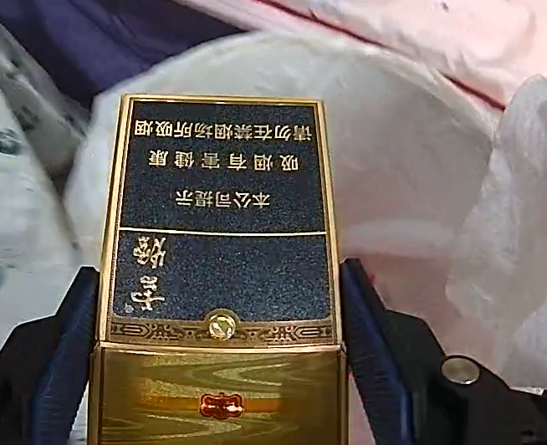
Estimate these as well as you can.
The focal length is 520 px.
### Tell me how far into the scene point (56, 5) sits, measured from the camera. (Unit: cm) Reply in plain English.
Point (56, 5) lies at roughly 61.1 cm from the camera.

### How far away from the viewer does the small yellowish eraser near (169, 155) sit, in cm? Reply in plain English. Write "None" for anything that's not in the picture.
None

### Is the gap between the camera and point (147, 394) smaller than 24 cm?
Yes

